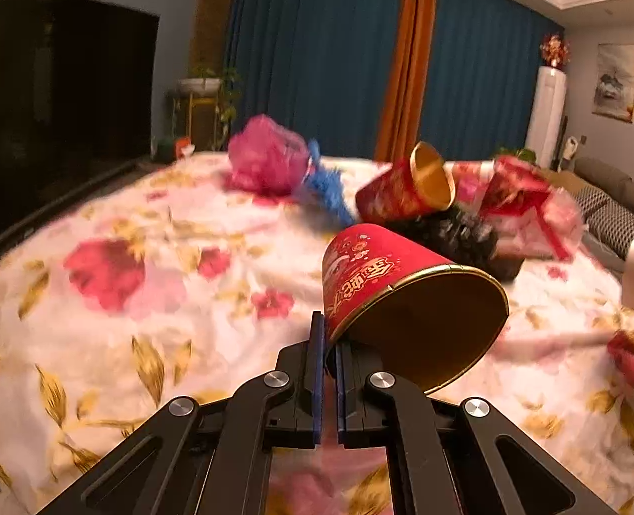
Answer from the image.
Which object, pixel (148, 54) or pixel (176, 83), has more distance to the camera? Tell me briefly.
Farther: pixel (176, 83)
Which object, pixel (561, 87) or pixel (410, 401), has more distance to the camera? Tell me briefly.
Farther: pixel (561, 87)
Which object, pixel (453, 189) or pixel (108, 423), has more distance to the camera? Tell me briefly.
Farther: pixel (453, 189)
